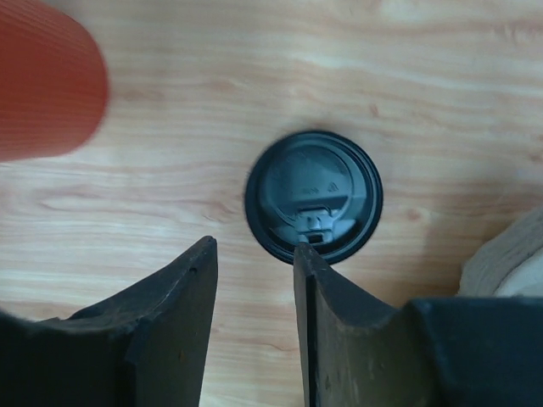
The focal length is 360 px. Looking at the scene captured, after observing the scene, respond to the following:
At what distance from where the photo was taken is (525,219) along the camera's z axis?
0.748ft

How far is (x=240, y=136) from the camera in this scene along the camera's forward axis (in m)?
0.266

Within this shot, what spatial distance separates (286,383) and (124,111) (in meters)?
0.253

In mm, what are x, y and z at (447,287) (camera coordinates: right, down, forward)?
(139, 67, 288)

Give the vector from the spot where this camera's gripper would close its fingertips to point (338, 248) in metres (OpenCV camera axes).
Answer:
(0.055, 0.015, 0.112)

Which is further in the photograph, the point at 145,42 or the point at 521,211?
the point at 521,211

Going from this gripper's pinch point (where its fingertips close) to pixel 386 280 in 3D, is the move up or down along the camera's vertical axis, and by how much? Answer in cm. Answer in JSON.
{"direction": "down", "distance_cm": 4.3}

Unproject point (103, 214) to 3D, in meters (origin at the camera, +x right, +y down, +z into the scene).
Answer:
(-0.130, 0.008, 0.279)

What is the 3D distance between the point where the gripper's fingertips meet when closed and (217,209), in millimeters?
133

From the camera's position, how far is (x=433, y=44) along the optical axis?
0.253m

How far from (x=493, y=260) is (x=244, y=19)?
0.226 m

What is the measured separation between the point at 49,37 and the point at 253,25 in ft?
0.416

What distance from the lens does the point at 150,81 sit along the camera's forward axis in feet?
0.852

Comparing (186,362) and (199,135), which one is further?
(199,135)

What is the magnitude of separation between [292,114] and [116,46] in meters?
0.134

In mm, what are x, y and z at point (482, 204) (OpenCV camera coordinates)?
(159, 1, 275)

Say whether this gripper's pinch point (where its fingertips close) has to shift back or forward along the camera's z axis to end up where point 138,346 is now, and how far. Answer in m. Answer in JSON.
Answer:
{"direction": "back", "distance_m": 0.085}

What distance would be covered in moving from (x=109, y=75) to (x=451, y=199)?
268 millimetres

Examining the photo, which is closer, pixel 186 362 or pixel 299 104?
pixel 186 362

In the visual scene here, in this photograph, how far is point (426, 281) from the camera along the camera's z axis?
0.287 m

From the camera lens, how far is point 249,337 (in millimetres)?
297

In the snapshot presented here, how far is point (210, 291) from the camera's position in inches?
5.38

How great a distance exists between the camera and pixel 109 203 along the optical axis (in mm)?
277

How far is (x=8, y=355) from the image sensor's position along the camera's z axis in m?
0.038

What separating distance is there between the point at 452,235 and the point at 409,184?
0.175ft

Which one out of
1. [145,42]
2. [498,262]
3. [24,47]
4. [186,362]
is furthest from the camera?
[145,42]

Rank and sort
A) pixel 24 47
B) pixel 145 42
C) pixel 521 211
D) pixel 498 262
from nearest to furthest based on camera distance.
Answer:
pixel 24 47
pixel 498 262
pixel 145 42
pixel 521 211
